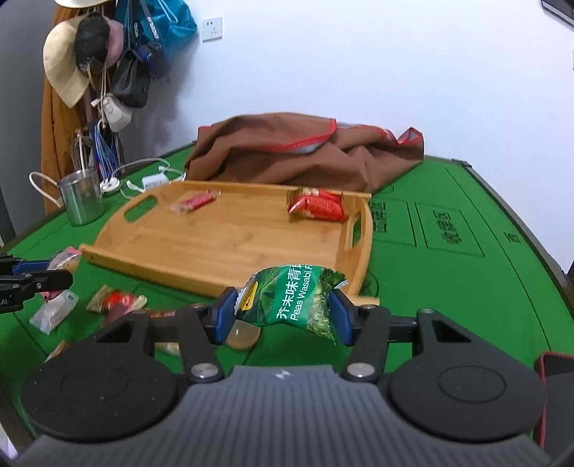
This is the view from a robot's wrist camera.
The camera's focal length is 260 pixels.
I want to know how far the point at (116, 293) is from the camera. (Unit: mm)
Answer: around 245 mm
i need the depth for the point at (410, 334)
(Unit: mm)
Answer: around 84 mm
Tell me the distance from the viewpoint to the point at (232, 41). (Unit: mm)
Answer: around 790 mm
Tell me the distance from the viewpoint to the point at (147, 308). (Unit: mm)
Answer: around 247 mm
